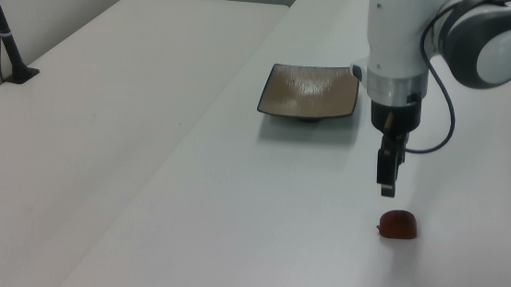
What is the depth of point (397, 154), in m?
0.876
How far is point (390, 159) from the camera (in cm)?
83.0
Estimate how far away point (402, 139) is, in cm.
86.8
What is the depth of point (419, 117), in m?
0.844
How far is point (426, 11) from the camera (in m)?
0.730
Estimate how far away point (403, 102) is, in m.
0.799
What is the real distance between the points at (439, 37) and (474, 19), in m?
0.061
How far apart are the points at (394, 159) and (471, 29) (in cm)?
22.8
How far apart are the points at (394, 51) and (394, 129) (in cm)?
13.4
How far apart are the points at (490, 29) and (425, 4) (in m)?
0.093
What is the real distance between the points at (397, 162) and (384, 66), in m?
0.168
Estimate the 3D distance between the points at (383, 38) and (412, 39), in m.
0.038
